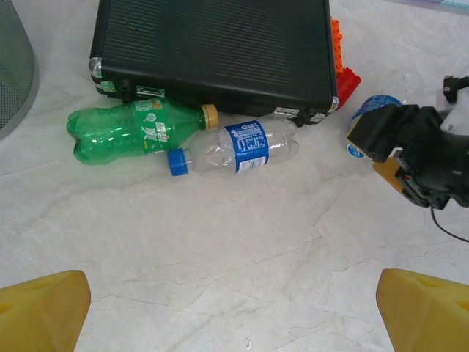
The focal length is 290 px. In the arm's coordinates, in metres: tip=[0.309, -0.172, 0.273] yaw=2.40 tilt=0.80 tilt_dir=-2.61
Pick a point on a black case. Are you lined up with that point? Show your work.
Black case: pixel (212, 48)
Spot straight below the gripper: (168, 272)
Error right in the image ~ 0.032 m
Error up in the image ~ 0.251 m
Image right, in the arm's axes = (cos(yaw), sin(yaw)) = (cos(2.40), sin(2.40)) = (-0.737, 0.675)
Image up, in the arm's axes = (-sin(yaw), cos(yaw)) = (-0.675, -0.737)
Move = error right * image right + error up * image up = 0.032 * (-0.737, 0.675) + 0.251 * (-0.675, -0.737) = (-0.193, -0.163) m
Target = tip + move = (0.309, -0.172) + (-0.193, -0.163) = (0.116, -0.335) m
Distance to move = sqrt((-0.193)**2 + (-0.163)**2) = 0.253 m
Lined up (within 0.02 m)? 0.253 >= 0.02, so no
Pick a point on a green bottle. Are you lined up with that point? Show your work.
Green bottle: pixel (136, 130)
Spot straight below the gripper: (168, 272)
Error right in the image ~ -0.044 m
Error up in the image ~ 0.141 m
Image right, in the arm's axes = (cos(yaw), sin(yaw)) = (cos(2.40), sin(2.40)) = (-0.737, 0.675)
Image up, in the arm's axes = (-sin(yaw), cos(yaw)) = (-0.675, -0.737)
Move = error right * image right + error up * image up = -0.044 * (-0.737, 0.675) + 0.141 * (-0.675, -0.737) = (-0.063, -0.134) m
Target = tip + move = (0.309, -0.172) + (-0.063, -0.134) = (0.246, -0.306) m
Distance to move = sqrt((-0.063)**2 + (-0.134)**2) = 0.148 m
Lined up (within 0.02 m)? 0.148 >= 0.02, so no
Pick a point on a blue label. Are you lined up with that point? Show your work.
Blue label: pixel (237, 147)
Spot straight below the gripper: (168, 272)
Error right in the image ~ 0.064 m
Error up in the image ~ 0.132 m
Image right, in the arm's axes = (cos(yaw), sin(yaw)) = (cos(2.40), sin(2.40)) = (-0.737, 0.675)
Image up, in the arm's axes = (-sin(yaw), cos(yaw)) = (-0.675, -0.737)
Move = error right * image right + error up * image up = 0.064 * (-0.737, 0.675) + 0.132 * (-0.675, -0.737) = (-0.136, -0.054) m
Target = tip + move = (0.309, -0.172) + (-0.136, -0.054) = (0.173, -0.226) m
Distance to move = sqrt((-0.136)**2 + (-0.054)**2) = 0.146 m
Lined up (within 0.02 m)? 0.146 >= 0.02, so no
